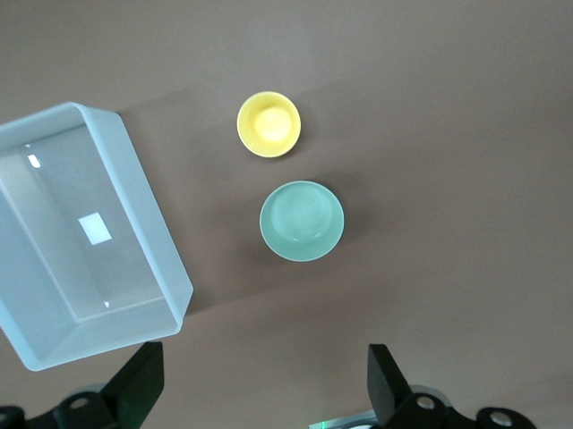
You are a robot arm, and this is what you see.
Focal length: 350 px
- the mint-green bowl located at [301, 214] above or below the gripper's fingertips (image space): above
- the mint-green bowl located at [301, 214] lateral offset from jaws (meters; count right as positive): 0.03
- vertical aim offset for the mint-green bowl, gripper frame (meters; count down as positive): -0.04
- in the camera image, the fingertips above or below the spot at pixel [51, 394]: above
